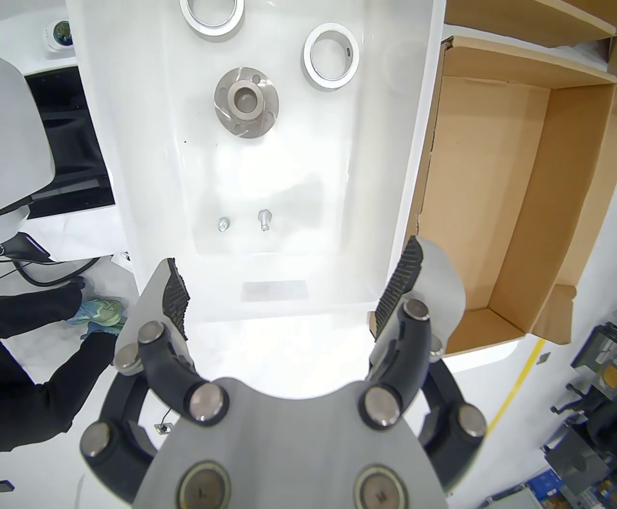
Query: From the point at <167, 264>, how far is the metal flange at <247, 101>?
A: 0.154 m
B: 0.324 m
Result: A
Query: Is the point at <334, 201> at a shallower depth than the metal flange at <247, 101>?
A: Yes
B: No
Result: B
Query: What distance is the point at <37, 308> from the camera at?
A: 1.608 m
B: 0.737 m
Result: B
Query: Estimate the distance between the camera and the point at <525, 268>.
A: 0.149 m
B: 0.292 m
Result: B
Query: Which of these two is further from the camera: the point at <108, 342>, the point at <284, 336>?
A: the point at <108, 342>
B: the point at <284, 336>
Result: A
